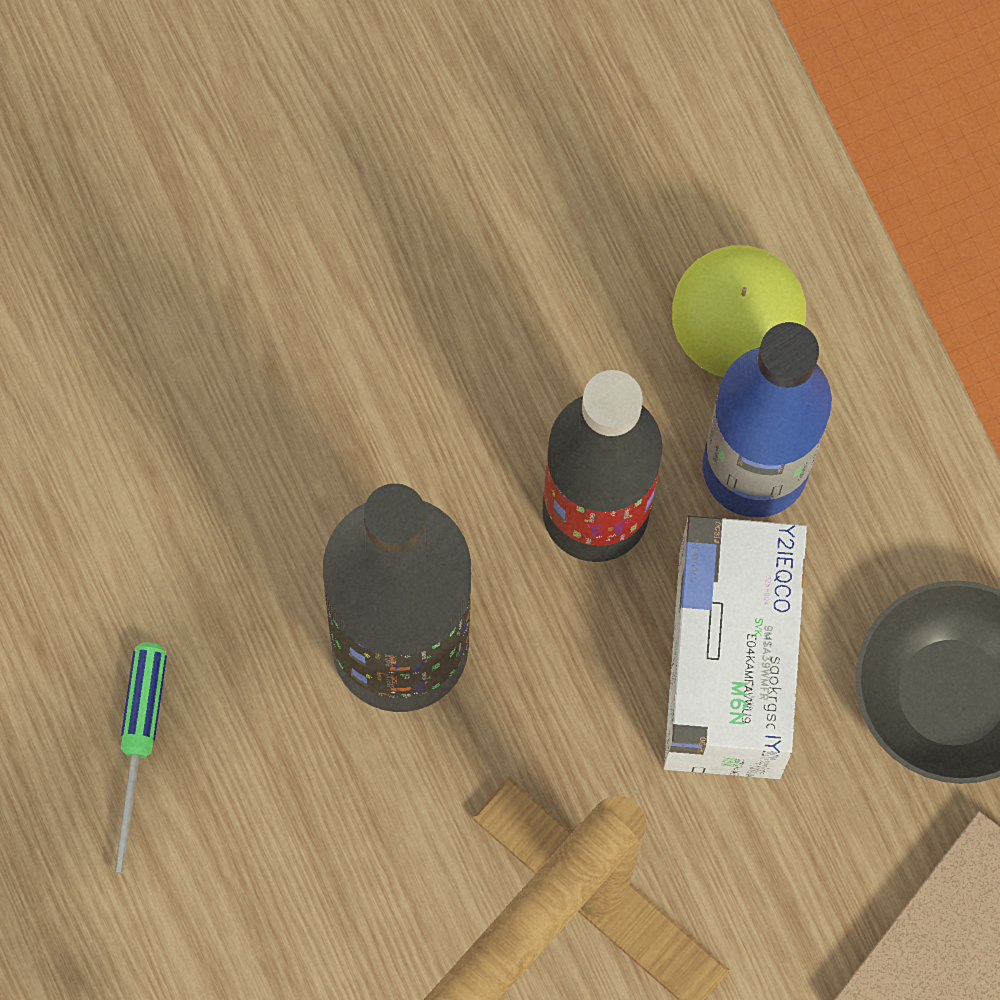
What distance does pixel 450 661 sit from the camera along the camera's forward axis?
2.206 meters

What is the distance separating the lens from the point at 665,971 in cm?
223.4

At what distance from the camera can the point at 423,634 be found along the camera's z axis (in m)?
2.099

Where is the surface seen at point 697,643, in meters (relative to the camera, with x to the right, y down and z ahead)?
(0.106, 0.077, 2.209)

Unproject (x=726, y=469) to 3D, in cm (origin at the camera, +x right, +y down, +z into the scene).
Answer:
(12.3, -1.7, 224.2)

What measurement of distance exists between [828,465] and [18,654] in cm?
46.4

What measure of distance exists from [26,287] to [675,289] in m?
0.367

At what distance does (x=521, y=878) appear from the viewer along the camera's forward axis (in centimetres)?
225.8

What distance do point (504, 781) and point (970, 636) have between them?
27.1cm

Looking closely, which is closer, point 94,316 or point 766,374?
point 766,374

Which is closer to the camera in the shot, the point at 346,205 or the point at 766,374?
the point at 766,374

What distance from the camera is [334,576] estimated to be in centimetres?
209.4

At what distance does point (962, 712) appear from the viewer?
7.480ft

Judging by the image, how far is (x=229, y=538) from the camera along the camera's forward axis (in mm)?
2302

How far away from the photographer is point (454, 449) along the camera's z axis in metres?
2.317

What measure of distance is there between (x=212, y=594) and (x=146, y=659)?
5.6 centimetres

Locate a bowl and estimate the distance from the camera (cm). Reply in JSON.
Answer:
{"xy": [936, 681], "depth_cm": 228.4}
